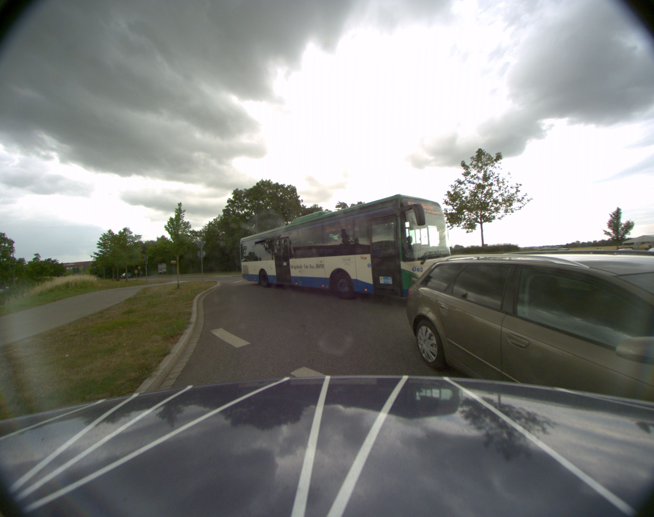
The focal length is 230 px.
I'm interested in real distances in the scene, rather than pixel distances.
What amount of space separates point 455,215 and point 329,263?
13.8m

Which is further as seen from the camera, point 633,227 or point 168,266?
point 168,266

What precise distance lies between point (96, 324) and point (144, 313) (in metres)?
1.20

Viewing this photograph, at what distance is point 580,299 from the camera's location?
1509mm

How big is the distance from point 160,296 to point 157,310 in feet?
15.4

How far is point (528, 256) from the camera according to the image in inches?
510

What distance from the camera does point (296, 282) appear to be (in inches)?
383

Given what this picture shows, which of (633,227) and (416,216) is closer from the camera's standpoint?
(416,216)

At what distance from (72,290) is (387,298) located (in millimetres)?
22900

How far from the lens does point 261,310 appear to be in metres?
7.49

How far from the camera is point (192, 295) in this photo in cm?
1113

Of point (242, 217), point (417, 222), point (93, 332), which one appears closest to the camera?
point (417, 222)

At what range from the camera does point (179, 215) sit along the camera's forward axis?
14228 millimetres

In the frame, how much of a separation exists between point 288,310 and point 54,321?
7.34 m

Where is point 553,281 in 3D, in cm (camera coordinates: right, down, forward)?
(183, 16, 186)

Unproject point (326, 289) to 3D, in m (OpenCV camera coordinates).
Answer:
(-0.07, 1.00, 8.21)

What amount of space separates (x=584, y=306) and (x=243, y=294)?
38.2ft

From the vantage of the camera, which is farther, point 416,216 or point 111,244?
point 111,244

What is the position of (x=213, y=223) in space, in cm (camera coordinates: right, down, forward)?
(-3008, -980, 6013)

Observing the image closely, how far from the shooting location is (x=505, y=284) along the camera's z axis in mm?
2035

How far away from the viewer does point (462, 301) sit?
2.69m

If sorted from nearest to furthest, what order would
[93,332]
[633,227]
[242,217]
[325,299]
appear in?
1. [93,332]
2. [325,299]
3. [633,227]
4. [242,217]

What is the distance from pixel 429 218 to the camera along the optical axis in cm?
695
